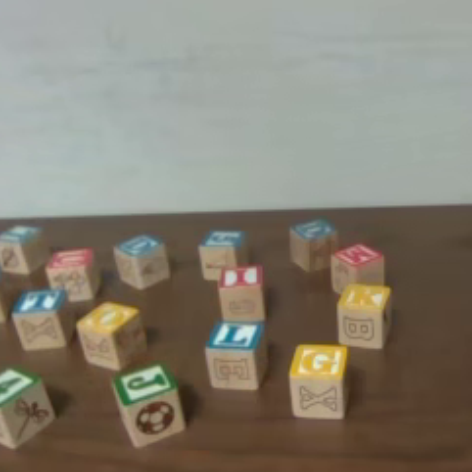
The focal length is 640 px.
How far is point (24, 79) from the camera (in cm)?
57.2
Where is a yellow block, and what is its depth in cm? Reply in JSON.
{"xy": [320, 361], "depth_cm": 35.6}
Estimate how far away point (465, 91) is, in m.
0.562
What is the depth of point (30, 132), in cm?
59.8
